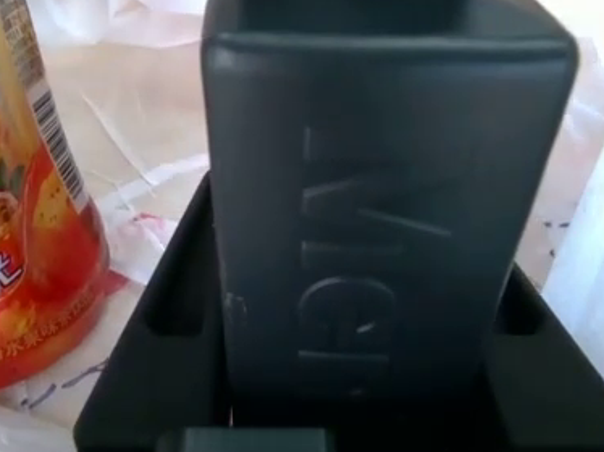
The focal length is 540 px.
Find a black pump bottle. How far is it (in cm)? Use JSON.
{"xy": [391, 60], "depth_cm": 5.0}
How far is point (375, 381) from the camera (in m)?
0.07
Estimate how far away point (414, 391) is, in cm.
7.5
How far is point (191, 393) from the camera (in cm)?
7.2
